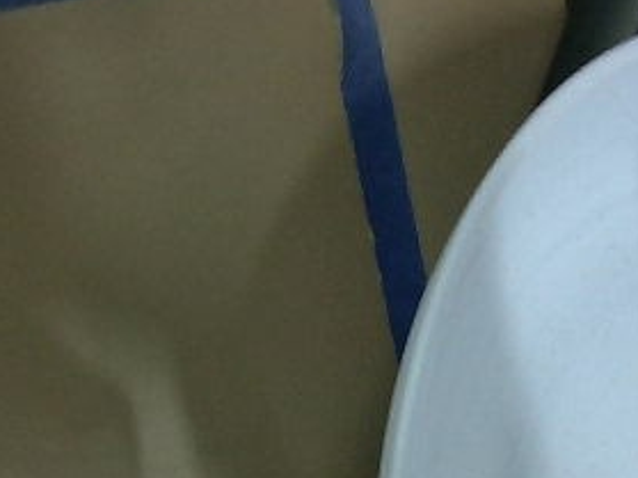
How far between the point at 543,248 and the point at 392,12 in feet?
0.167

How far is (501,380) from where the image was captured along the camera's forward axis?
180 millimetres

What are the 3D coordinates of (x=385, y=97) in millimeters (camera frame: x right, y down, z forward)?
(12, -26, 194)

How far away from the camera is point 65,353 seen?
7.02 inches

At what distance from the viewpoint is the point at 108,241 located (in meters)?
0.179

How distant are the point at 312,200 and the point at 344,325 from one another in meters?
0.025

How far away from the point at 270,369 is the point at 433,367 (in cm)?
4.2

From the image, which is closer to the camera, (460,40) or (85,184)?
(85,184)

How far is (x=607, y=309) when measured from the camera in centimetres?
19.2

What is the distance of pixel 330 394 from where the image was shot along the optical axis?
197 millimetres

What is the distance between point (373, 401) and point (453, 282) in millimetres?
50

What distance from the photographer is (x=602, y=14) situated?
0.646 ft

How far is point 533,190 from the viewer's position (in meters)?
0.170

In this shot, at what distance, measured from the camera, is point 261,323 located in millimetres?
191

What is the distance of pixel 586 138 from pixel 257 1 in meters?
0.060

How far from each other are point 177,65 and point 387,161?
42 millimetres

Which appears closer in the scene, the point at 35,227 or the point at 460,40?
the point at 35,227

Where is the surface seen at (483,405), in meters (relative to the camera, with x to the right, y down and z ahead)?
(0.028, 0.028, 0.178)

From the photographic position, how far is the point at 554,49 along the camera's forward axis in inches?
8.15

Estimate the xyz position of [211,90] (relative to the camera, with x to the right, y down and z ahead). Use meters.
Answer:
(-0.018, -0.025, 0.182)
